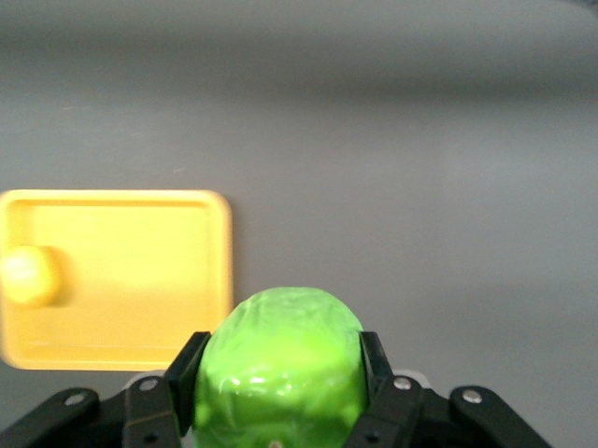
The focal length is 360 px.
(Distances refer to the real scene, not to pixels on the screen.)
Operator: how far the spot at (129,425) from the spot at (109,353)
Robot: 53.6 centimetres
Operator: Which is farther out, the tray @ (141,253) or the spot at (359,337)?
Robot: the tray @ (141,253)
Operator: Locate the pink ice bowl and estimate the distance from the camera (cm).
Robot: I can't spot any pink ice bowl.
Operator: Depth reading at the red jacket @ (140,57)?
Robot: I don't see any red jacket in this image.
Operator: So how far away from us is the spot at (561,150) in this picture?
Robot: 52.4 centimetres
